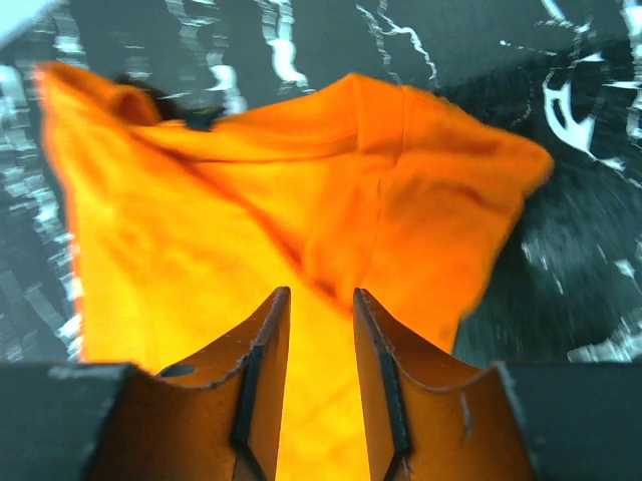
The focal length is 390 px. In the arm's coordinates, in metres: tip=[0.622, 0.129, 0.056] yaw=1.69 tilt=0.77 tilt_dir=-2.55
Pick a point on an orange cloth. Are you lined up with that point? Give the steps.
Orange cloth: at (362, 182)
Where the gripper would land if it went straight down: (355, 270)
Error right in the picture ≈ 0.005 m
Error up in the picture ≈ 0.041 m
Picture right, in the arm's axes = (cos(yaw), sin(yaw)) = (cos(1.69), sin(1.69)) = (-0.119, 0.993)
Picture up, in the arm's axes = (-sin(yaw), cos(yaw)) = (-0.993, -0.119)
Move = error right × picture right + error up × picture up = 0.005 × (-0.119, 0.993) + 0.041 × (-0.993, -0.119) = (-0.041, 0.000) m
New position = tip + move = (0.622, 0.129) + (-0.041, 0.000) = (0.581, 0.129) m
Length of the move = √((-0.041)² + 0.000²) = 0.041 m
Lined up (within 0.02 m)? 0.041 ≥ 0.02, so no
